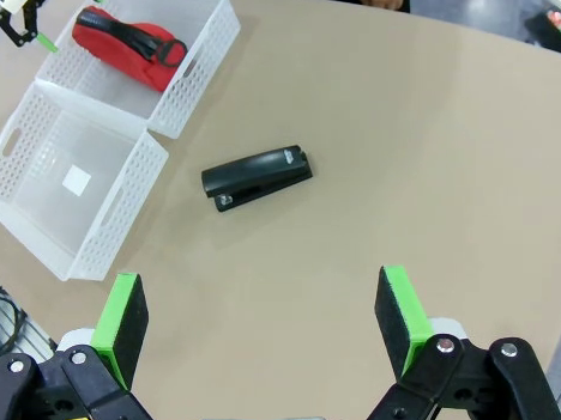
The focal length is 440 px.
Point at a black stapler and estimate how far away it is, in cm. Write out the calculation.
Position in the image: (236, 183)
Endpoints: (207, 193), (305, 156)
Span in the image = √((305 - 207)² + (193 - 156)²) = 105 px
True span ≈ 11.3 cm
Distance = focal length · true span / span in the image = 440 · 11.3 / 105 = 47.4 cm
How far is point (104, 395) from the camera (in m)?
0.082
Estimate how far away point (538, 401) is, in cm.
6.8
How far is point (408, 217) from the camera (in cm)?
43.0
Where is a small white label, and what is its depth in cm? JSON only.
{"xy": [77, 178], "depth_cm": 61.9}
